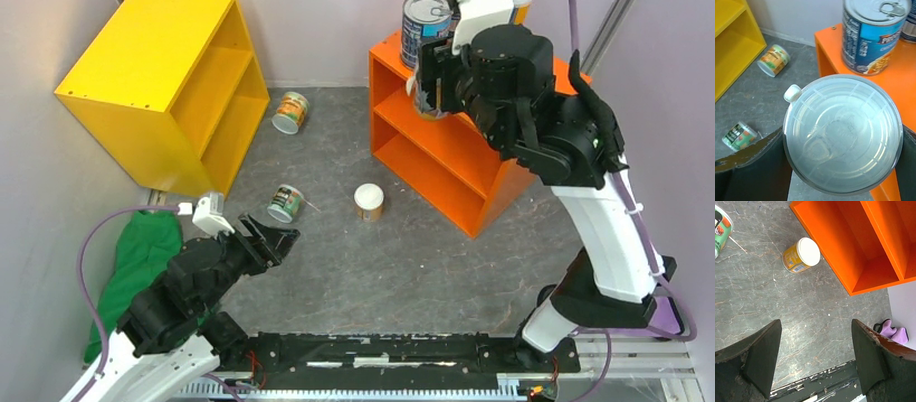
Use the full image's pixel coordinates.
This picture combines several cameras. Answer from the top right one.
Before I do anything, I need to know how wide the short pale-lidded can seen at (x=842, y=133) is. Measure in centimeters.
About 6.6 centimeters.
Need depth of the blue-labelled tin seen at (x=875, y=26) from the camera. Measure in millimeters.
About 240 millimeters.
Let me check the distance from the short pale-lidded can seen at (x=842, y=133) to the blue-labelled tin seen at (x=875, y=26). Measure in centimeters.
About 17.0 centimeters.
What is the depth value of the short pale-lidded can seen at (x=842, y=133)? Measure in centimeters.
About 11.2 centimeters.
